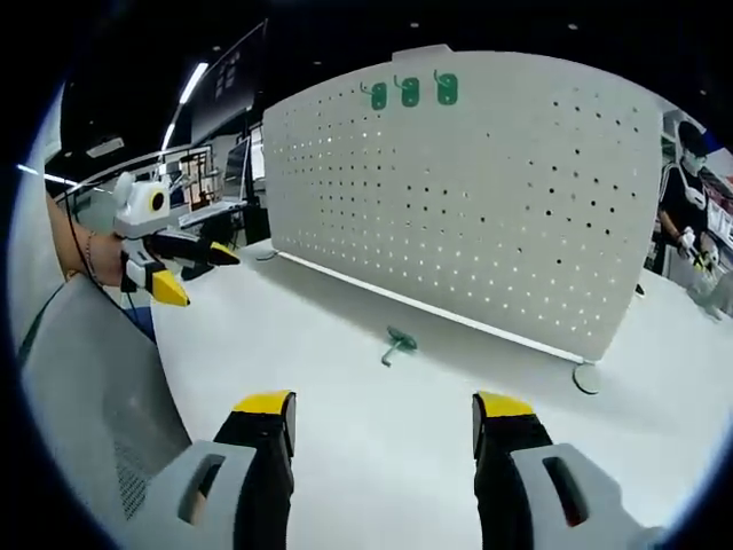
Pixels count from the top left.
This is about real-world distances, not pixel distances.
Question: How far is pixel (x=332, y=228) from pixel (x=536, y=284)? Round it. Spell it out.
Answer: Thirty-four centimetres.

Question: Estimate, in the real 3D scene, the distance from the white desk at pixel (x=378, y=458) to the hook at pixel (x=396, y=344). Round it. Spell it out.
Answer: Fifteen centimetres.

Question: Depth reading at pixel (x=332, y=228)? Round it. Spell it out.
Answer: Forty-two centimetres.

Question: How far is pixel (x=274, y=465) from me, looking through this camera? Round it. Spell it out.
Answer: Six centimetres.

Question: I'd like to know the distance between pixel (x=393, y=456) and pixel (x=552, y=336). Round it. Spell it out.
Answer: Twenty-five centimetres.

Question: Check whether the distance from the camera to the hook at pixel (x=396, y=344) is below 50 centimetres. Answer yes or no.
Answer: Yes.

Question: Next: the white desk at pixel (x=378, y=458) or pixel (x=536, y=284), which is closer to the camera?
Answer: The white desk at pixel (x=378, y=458).

